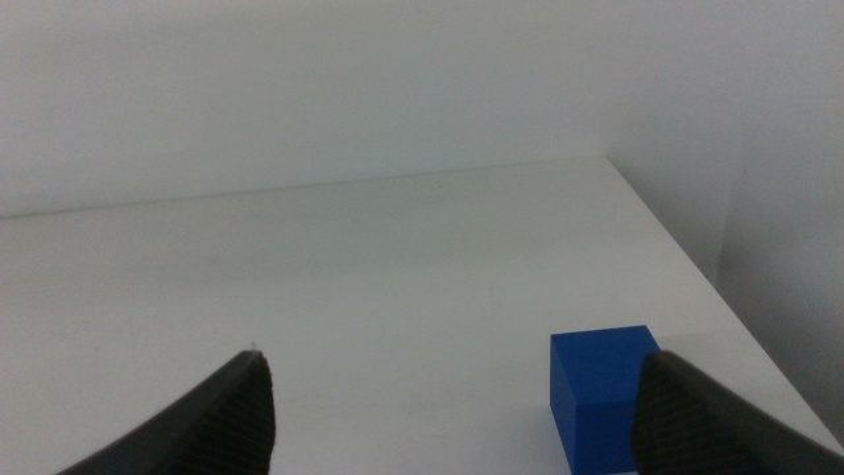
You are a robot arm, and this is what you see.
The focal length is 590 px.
**Question:** Is the tool tip left of the blue cube at [605, 395]? Return JSON.
**Answer:** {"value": true}

**Question:** How far in front of the tool tip does the blue cube at [605, 395] sit along the gripper's axis, ignoring sideways offset? Report lengths in meters. Return JSON.
**Answer:** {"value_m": 0.126}

